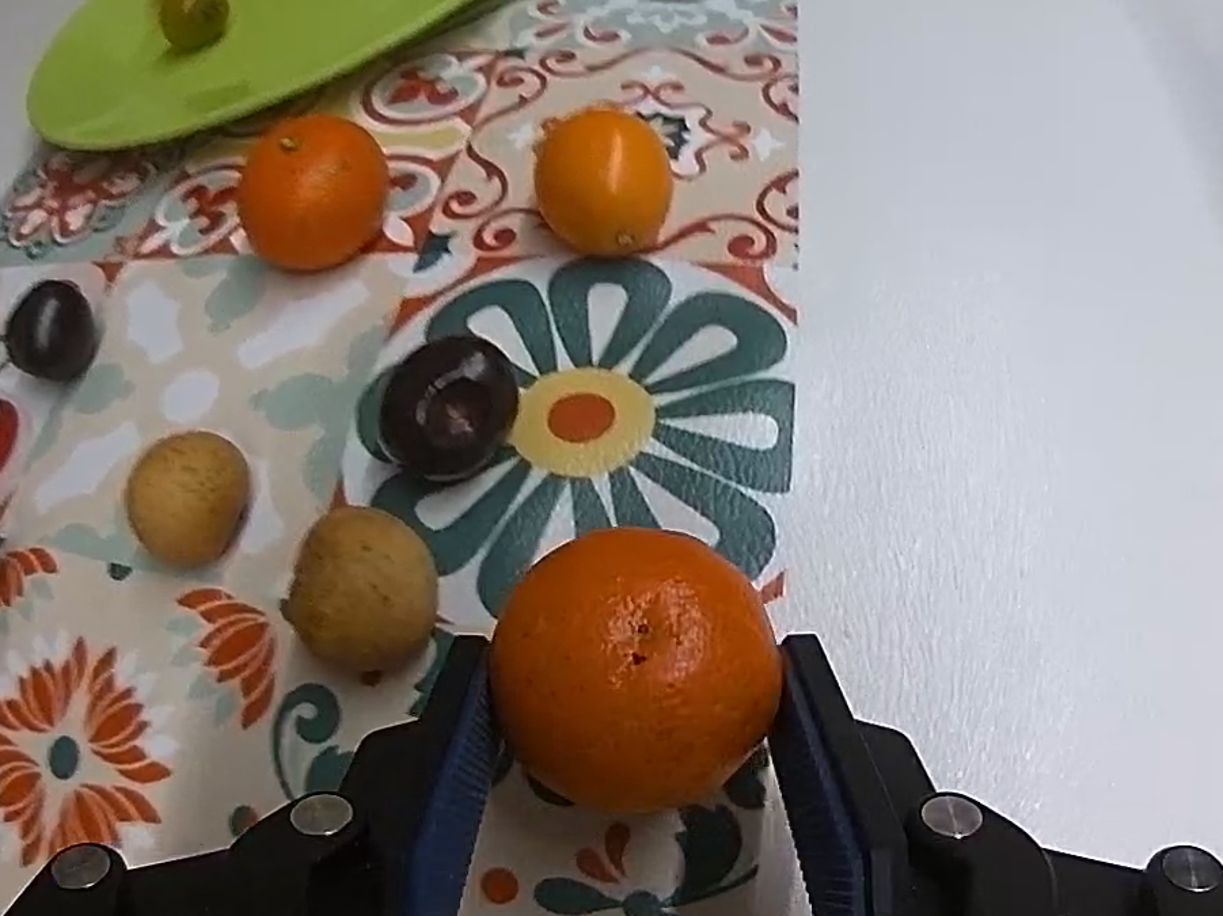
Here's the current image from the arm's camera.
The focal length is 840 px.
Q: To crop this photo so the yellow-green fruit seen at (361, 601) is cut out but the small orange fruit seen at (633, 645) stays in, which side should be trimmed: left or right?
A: left
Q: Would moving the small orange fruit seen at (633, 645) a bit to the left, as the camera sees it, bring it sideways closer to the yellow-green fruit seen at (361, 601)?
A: yes
